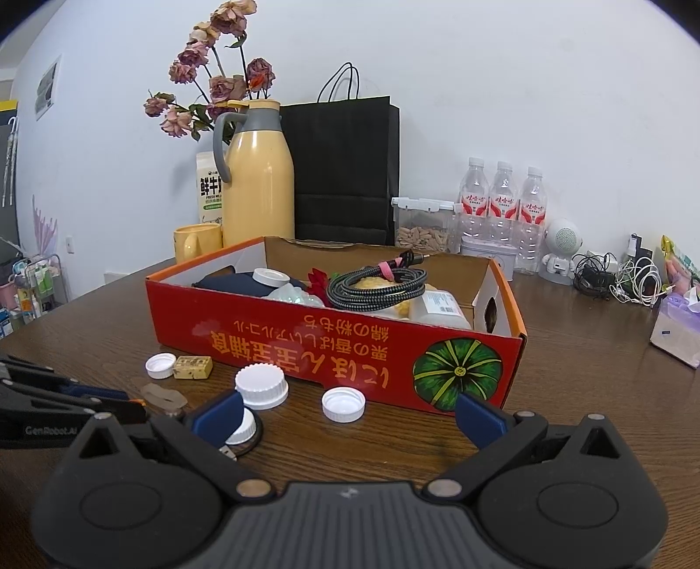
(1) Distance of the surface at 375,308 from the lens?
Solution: Approx. 0.253 m.
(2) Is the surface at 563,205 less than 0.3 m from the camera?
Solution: No.
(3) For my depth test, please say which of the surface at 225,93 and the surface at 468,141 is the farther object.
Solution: The surface at 468,141.
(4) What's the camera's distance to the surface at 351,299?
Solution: Approx. 0.262 m.
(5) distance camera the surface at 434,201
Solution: Approx. 0.582 m.
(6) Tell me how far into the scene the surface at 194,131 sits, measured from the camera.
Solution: Approx. 0.576 m.
